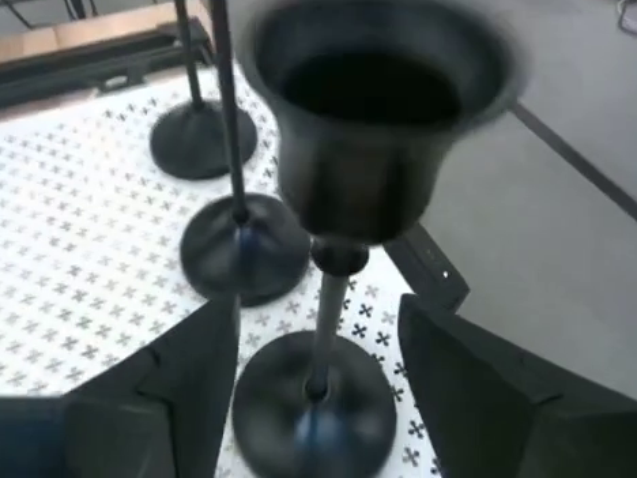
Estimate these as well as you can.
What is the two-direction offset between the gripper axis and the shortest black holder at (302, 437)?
0.002 meters left; 0.069 meters down
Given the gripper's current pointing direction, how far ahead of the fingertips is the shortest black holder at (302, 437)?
0.029 meters
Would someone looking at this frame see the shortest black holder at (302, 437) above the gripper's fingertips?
no
